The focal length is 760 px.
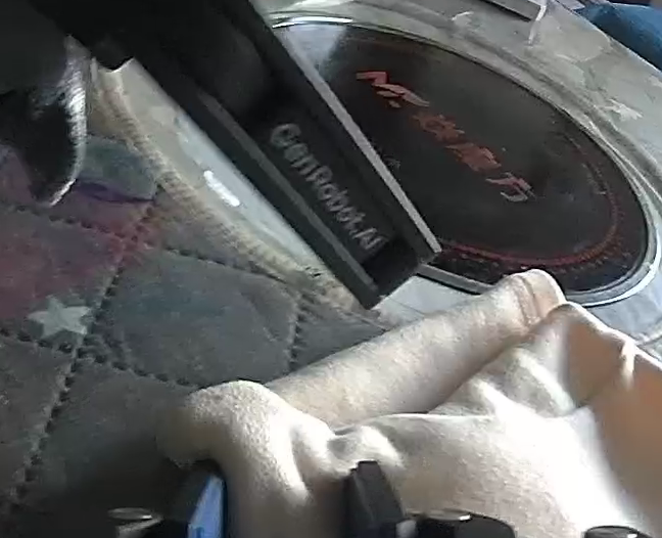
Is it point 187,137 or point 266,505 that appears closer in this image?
point 266,505

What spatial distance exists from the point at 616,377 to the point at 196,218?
0.480 ft

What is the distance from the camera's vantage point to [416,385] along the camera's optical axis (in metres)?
0.21

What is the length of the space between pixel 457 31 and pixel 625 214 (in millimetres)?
189

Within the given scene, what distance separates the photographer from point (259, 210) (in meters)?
0.27

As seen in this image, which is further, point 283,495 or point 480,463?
point 480,463

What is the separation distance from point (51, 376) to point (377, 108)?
227 millimetres

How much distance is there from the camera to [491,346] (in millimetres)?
230

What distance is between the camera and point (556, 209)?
347mm

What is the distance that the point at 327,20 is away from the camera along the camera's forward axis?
429 mm

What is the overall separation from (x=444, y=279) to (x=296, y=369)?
83 mm

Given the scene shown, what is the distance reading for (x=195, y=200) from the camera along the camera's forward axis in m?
0.26

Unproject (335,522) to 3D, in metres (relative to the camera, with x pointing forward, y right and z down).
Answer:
(0.139, 0.001, 0.048)

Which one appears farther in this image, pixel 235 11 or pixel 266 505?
pixel 266 505

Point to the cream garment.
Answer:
[542,408]

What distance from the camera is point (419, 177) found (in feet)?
1.07

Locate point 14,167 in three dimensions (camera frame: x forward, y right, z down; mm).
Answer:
(241, -107, -35)

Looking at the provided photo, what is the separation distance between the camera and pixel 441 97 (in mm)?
399
